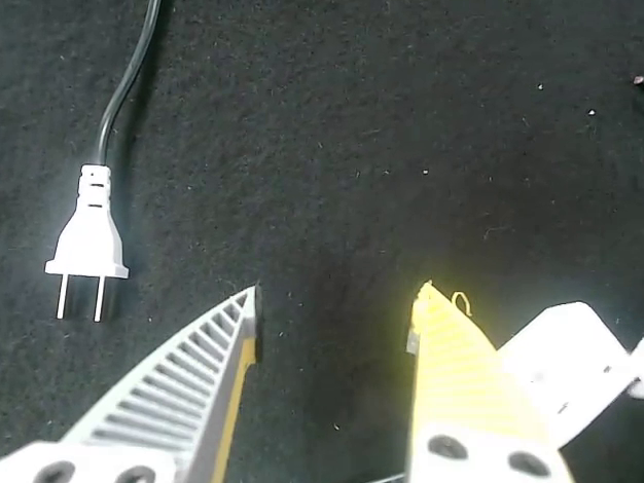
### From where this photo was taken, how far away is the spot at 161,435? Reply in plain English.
The depth is 7.9 cm.

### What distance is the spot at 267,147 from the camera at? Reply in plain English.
17.8 cm.

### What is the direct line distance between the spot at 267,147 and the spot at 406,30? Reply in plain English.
7.8 cm or so.

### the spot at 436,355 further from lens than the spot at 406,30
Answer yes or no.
No

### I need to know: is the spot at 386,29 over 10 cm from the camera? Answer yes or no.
Yes

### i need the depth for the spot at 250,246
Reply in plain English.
The spot at 250,246 sits about 16.8 cm away.

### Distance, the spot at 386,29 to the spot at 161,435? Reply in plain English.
Estimated: 17.5 cm.

